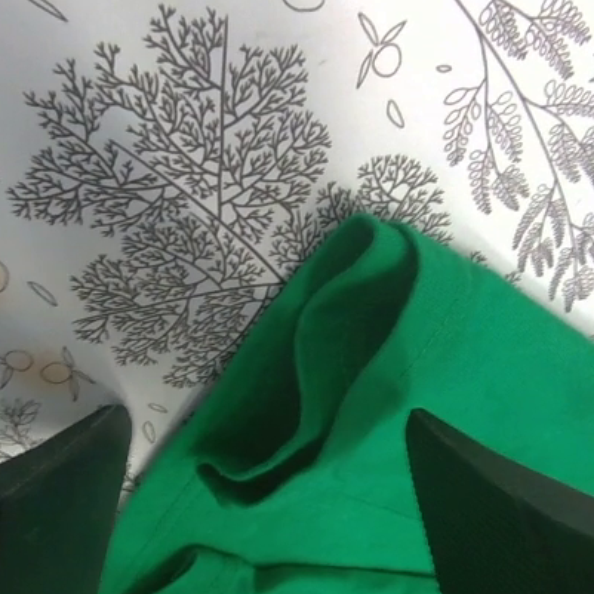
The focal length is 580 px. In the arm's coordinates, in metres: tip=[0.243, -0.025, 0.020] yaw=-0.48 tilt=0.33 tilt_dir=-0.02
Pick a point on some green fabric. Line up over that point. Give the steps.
Green fabric: at (268, 542)
Where the gripper would land: (255, 400)
Offset right in the picture ≈ 0.004 m
Offset up in the picture ≈ -0.080 m
Picture right, in the arm's axes = (cos(yaw), sin(yaw)) = (cos(-0.48), sin(-0.48)) = (0.887, -0.462)
Picture up, in the arm's axes = (-sin(yaw), cos(yaw)) = (0.462, 0.887)
Move = offset right × picture right + offset up × picture up = 0.004 × (0.887, -0.462) + (-0.080) × (0.462, 0.887) = (-0.033, -0.073) m
Goal = tip + move = (0.243, -0.025) + (-0.033, -0.073) = (0.210, -0.098) m
Length of the move = √((-0.033)² + (-0.073)²) = 0.080 m
Lined up before moving (within 0.02 m)? 0.080 ≥ 0.02, so no
